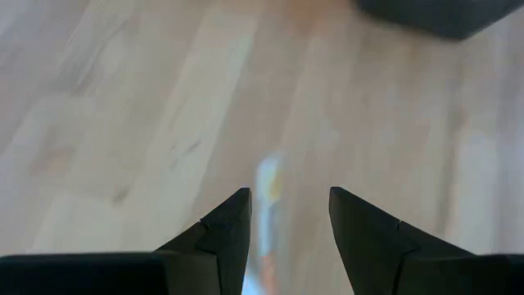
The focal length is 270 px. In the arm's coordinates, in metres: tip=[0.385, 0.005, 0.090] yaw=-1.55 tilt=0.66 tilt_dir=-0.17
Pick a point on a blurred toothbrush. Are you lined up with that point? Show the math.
Blurred toothbrush: at (268, 178)
Where the gripper would land if lowered vertically: (260, 211)
Gap right in the picture ≈ 0.006 m
Gap up in the picture ≈ 0.025 m
Picture right, in the arm's axes = (cos(yaw), sin(yaw)) = (cos(-1.55), sin(-1.55)) = (0.021, -1.000)
Picture up, in the arm's axes = (-sin(yaw), cos(yaw)) = (1.000, 0.021)
Move = gap right · picture right + gap up · picture up = 0.006 · (0.021, -1.000) + 0.025 · (1.000, 0.021) = (0.025, -0.005) m
Target = tip + move = (0.385, 0.005) + (0.025, -0.005) = (0.410, 0.000) m
Length of the move = √(0.025² + (-0.005)²) = 0.025 m
Lined up (within 0.02 m)? 0.025 ≥ 0.02, so no
